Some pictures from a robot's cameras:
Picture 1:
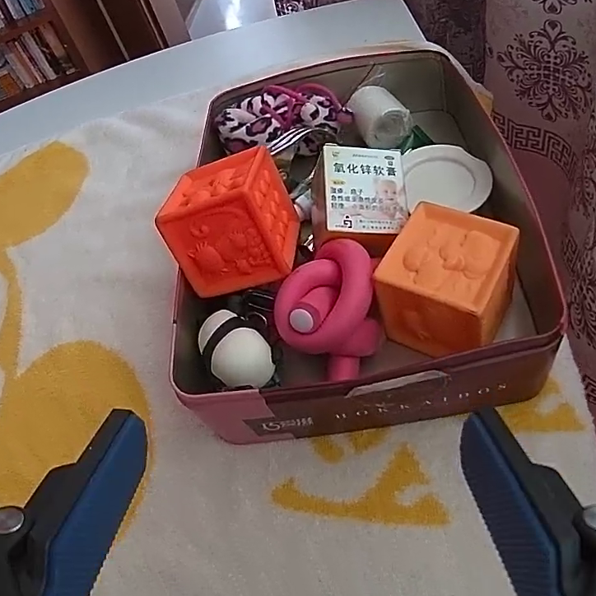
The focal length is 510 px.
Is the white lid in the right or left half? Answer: right
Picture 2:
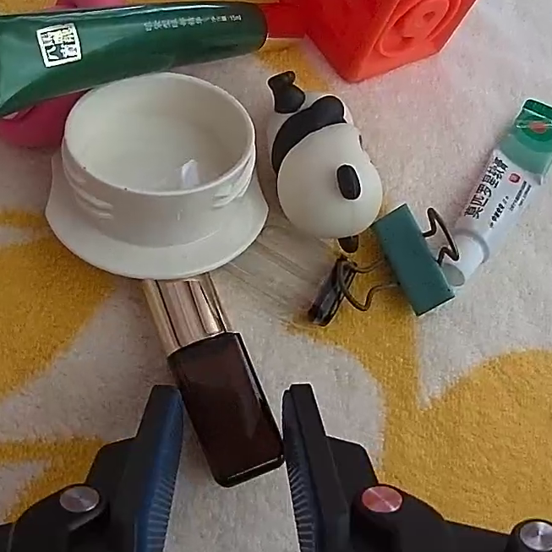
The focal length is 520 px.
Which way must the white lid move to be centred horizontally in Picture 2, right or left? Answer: right
